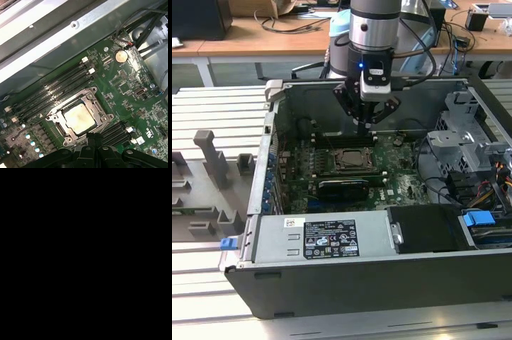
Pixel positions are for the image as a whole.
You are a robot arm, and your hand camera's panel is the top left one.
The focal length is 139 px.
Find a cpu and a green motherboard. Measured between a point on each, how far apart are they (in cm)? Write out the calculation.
Cpu: at (78, 118), depth ~ 23.6 cm
Green motherboard: at (128, 88), depth ~ 24.0 cm
Offset across the image ~ 10.1 cm
Depth offset = 24.0 - 23.6 = 0.4 cm
Straight-line distance = sqrt(offset across the image**2 + depth offset**2) = sqrt(10.1**2 + 0.4**2) = 10.1 cm
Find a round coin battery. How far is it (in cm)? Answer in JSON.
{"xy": [121, 55], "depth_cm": 22.9}
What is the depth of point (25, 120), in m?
0.241
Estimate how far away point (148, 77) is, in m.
0.238
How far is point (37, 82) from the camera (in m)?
0.237
